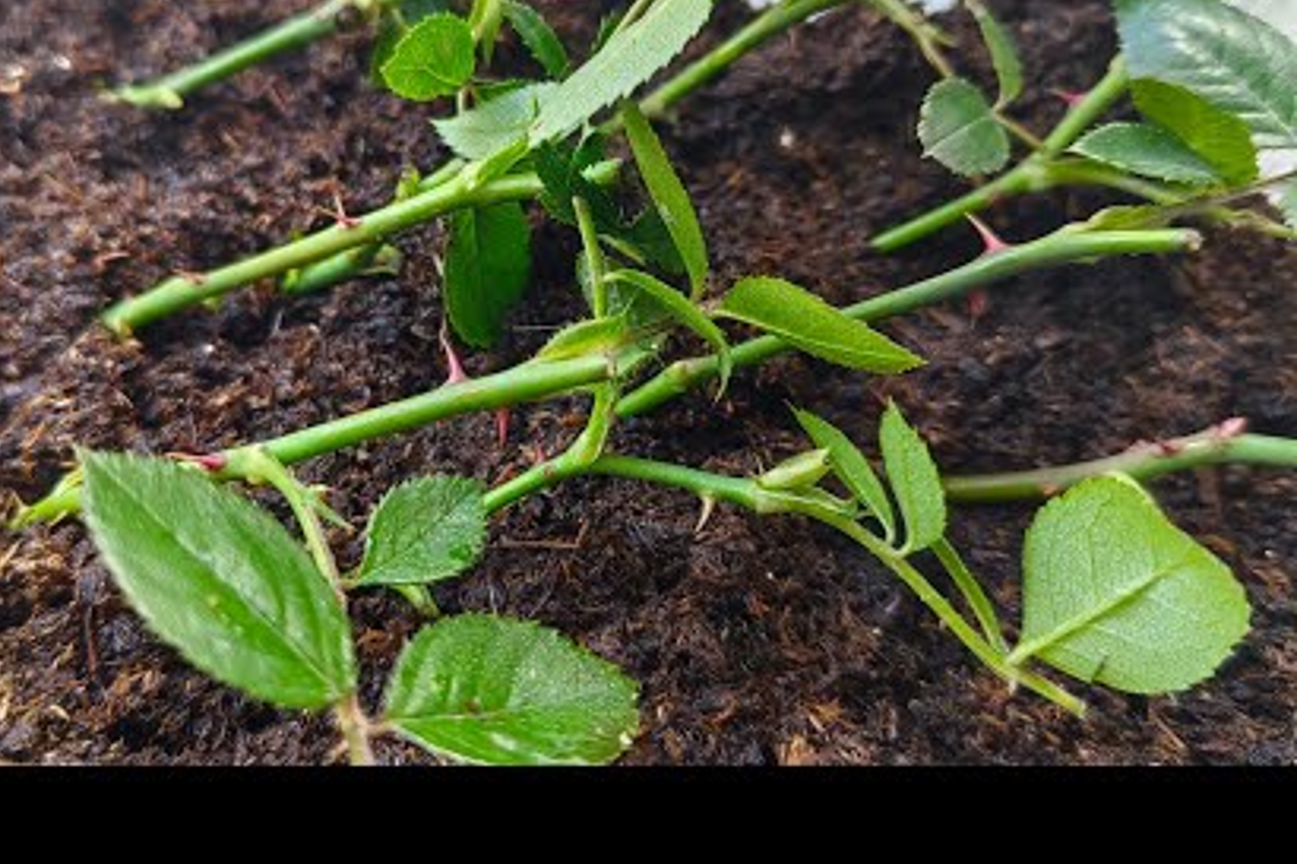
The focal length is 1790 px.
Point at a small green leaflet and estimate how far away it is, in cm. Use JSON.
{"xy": [219, 580], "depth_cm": 18.8}
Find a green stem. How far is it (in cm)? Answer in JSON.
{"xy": [928, 295], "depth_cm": 26.9}
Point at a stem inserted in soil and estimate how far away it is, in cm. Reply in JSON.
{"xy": [450, 172], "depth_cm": 28.3}
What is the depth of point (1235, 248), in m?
0.30
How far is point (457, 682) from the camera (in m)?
0.20
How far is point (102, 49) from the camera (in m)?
0.33
